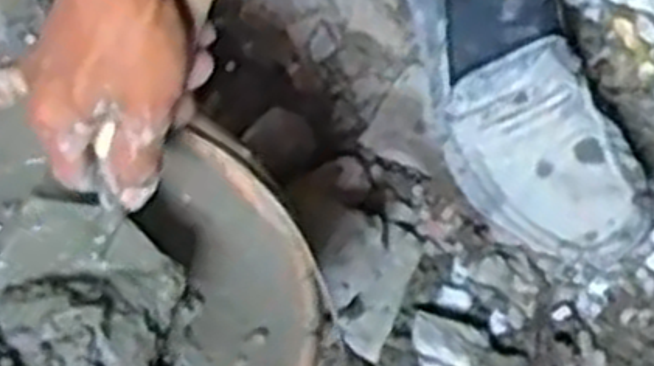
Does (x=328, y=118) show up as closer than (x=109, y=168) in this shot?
No

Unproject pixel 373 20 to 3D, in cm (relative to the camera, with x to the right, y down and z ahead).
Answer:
(3.3, -11.7, 83.3)

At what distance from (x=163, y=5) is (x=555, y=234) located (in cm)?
36.4

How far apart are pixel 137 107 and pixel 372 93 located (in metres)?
0.332

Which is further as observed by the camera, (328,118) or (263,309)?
(328,118)

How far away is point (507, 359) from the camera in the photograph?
75.1cm

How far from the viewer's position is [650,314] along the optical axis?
782 mm

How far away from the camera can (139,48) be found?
1.610ft

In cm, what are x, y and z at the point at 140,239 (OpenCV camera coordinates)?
(-9.8, 3.0, 59.7)

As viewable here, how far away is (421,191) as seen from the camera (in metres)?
0.800

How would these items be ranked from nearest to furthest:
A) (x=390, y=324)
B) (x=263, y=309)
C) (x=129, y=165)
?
(x=129, y=165) < (x=263, y=309) < (x=390, y=324)

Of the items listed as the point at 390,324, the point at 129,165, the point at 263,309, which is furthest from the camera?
the point at 390,324

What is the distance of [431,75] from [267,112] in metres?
0.117

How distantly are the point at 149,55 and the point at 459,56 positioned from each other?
31.7 cm

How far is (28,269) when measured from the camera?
1.979 feet

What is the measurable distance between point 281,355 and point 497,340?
22.3cm

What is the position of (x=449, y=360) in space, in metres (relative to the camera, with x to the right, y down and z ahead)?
(0.080, 0.116, 0.745)

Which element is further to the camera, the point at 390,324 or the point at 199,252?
the point at 390,324

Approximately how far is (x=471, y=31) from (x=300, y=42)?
0.423 ft

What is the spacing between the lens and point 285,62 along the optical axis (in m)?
0.816

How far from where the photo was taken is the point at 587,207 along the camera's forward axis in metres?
0.757

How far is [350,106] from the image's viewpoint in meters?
0.813

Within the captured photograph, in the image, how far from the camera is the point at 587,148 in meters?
0.765
